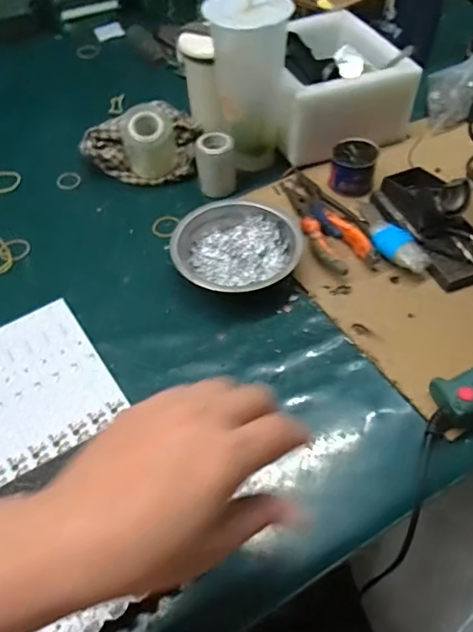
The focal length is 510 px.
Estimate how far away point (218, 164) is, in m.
0.579
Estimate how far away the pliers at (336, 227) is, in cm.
56.8
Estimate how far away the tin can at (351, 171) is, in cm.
60.0
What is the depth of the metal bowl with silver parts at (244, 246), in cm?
53.3
